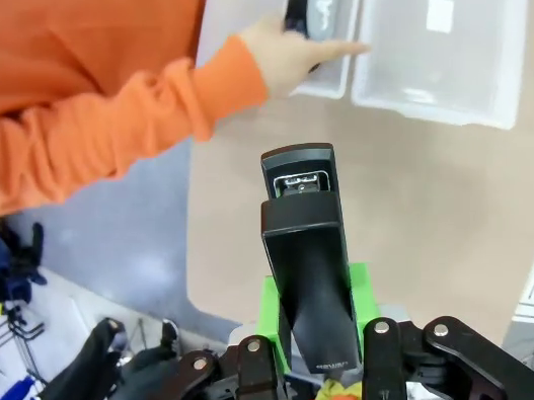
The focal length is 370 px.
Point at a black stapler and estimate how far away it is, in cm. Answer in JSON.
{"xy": [305, 249], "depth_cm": 11.8}
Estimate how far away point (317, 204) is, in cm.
12.0
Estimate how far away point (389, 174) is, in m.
0.539
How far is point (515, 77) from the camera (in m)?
0.408
